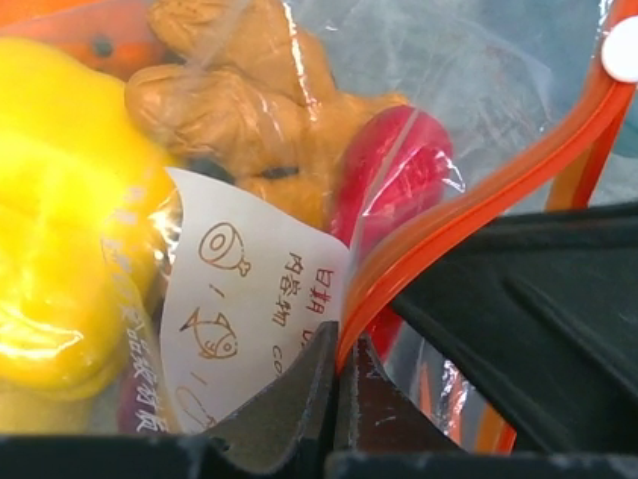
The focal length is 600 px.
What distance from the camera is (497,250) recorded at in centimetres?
13.1

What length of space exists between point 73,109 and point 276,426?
0.145 metres

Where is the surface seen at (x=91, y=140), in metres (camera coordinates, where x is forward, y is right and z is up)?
(0.188, -0.069, 0.030)

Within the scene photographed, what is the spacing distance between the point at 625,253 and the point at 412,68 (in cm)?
25.9

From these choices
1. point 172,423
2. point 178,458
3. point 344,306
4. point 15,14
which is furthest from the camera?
point 15,14

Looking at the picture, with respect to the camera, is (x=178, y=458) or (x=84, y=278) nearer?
(x=178, y=458)

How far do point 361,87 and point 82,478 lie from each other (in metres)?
0.326

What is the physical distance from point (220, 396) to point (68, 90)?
0.109 meters

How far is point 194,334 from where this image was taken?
0.160 metres

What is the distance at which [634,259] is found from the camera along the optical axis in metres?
0.118

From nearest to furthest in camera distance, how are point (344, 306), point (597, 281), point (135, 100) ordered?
point (597, 281) < point (344, 306) < point (135, 100)

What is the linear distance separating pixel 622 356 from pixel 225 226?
0.103 m

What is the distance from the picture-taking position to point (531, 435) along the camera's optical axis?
0.124m

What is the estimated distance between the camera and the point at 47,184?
0.593ft

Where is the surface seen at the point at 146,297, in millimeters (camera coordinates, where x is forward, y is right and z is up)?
(170, -48, -16)

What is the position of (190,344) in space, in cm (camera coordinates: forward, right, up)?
(16.0, -3.4, -2.8)

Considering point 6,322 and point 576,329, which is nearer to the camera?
point 576,329

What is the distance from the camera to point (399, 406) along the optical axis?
0.299 feet

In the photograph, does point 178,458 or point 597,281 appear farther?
point 597,281

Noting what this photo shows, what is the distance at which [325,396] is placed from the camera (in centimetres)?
9.6

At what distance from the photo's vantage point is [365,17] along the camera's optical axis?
0.347m

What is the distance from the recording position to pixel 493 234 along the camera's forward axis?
13.1cm

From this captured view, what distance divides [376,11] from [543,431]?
28.6cm
